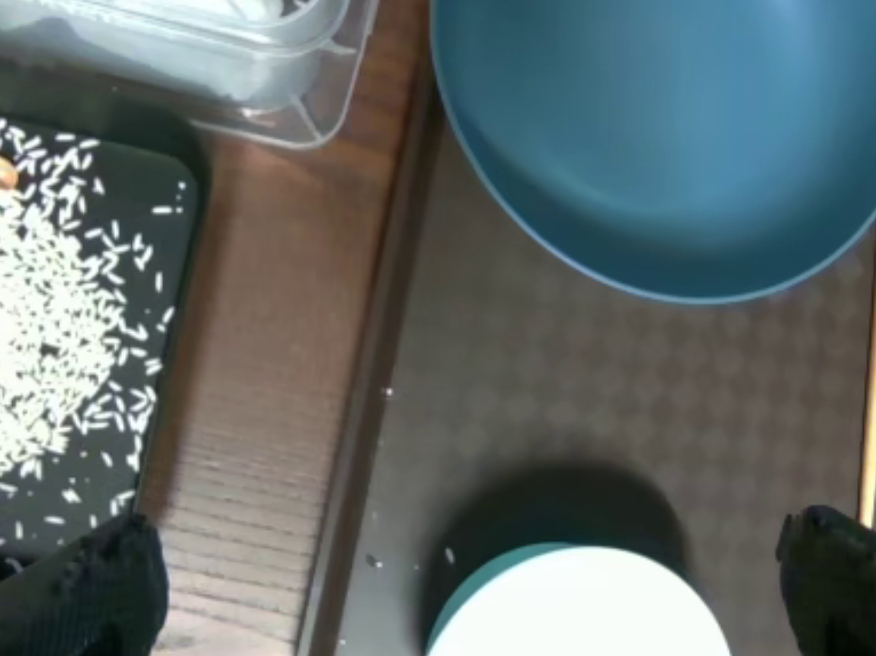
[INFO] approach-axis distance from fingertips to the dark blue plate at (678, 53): 27.1 cm
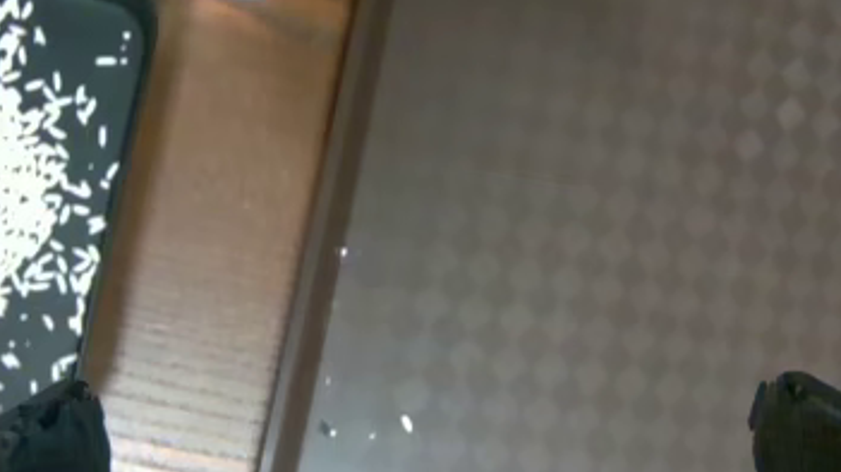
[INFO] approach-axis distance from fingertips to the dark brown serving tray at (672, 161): 22.0 cm
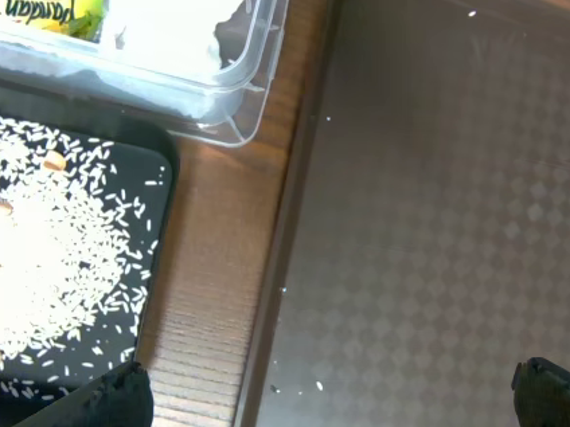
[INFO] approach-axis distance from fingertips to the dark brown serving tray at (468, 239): 22.0 cm
